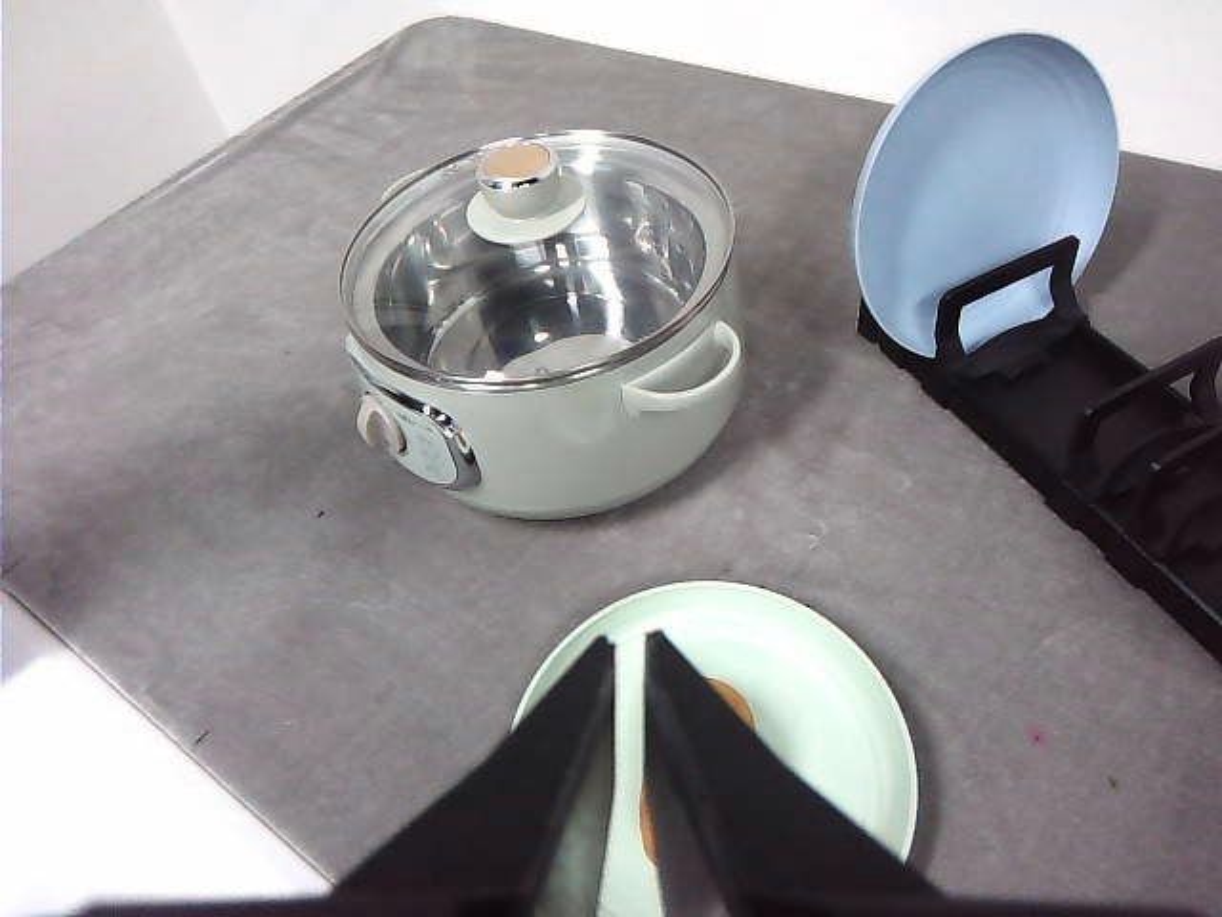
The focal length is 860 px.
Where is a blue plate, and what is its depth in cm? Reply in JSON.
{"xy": [995, 161], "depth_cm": 55.8}
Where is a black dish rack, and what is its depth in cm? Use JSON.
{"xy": [1041, 415], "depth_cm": 55.6}
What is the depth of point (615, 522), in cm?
55.3
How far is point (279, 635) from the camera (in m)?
0.53
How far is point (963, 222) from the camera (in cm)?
56.9
